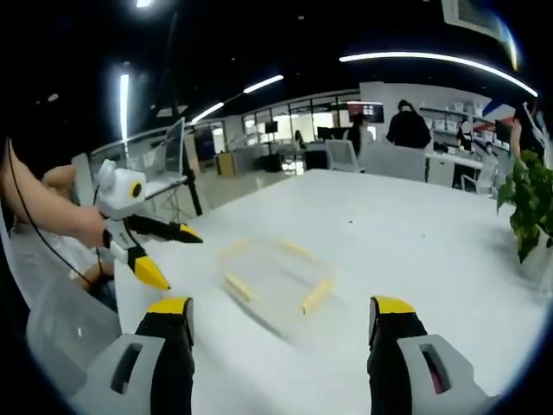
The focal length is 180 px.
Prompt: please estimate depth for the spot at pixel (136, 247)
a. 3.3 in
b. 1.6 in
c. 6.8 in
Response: c.

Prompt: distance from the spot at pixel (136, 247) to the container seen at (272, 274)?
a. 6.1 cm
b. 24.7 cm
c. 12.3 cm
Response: b.

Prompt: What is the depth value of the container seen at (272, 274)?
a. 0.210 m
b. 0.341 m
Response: b.

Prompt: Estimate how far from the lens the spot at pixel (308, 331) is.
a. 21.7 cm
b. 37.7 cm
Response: a.

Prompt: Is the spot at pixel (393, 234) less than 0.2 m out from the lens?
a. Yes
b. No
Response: b.

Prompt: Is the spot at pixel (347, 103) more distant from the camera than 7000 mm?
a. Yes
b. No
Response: b.

